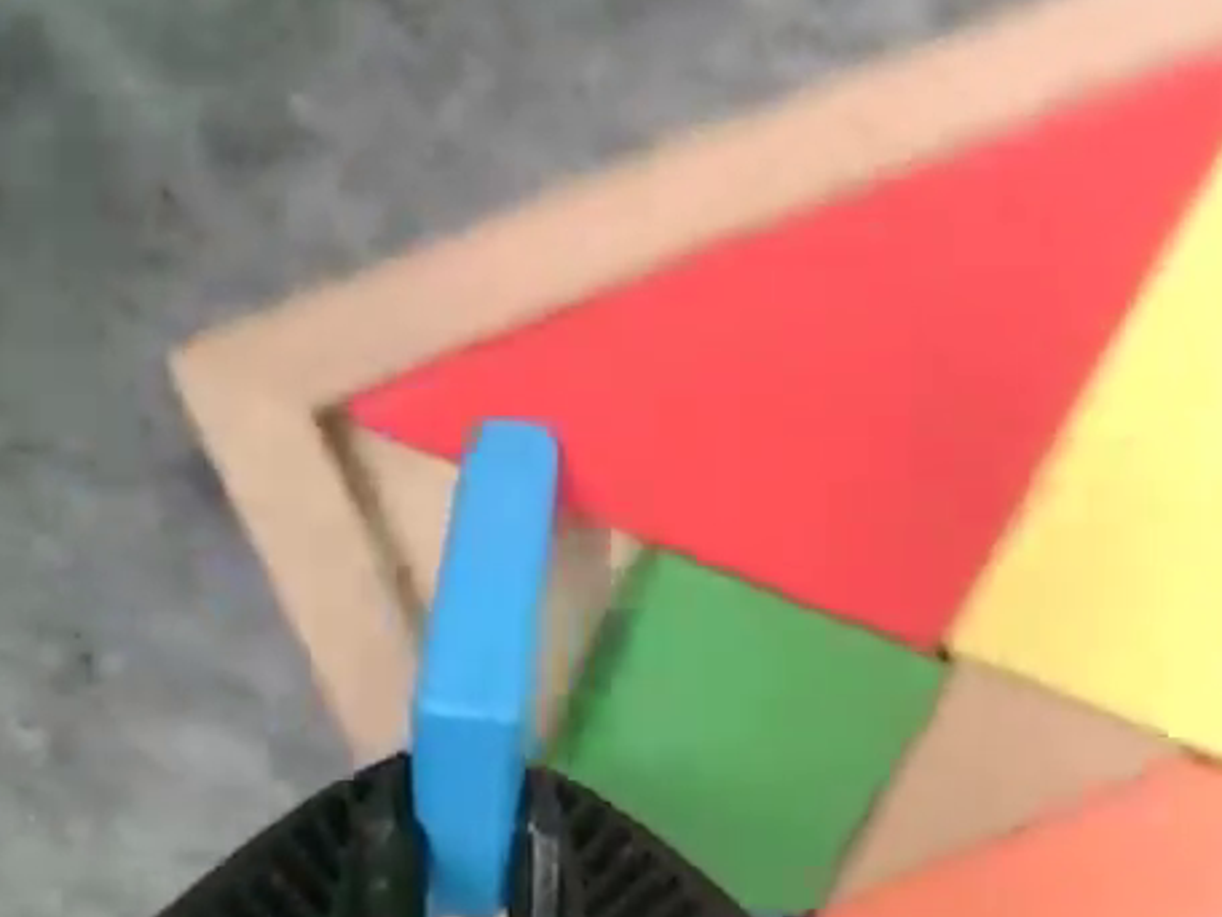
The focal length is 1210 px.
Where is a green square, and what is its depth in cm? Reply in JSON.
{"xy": [740, 730], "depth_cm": 13.5}
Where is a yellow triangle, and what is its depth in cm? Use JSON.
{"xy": [1196, 478], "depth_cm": 13.3}
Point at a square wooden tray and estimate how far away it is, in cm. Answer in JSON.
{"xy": [475, 264], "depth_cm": 11.8}
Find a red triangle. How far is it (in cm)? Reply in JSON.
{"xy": [821, 422], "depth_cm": 12.6}
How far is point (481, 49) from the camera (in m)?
0.116
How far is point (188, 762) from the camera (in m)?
0.137
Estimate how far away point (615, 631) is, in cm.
13.1
